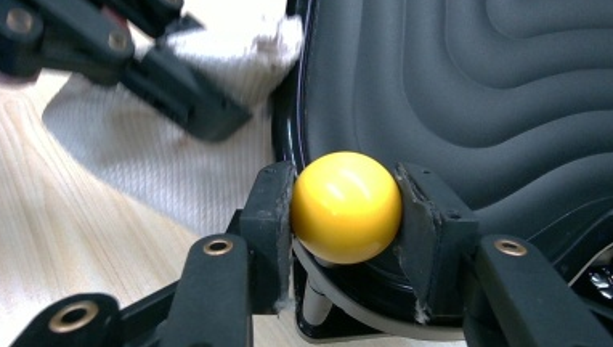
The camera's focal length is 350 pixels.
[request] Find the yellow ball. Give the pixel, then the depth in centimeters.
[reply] (344,204), 8.8 centimetres
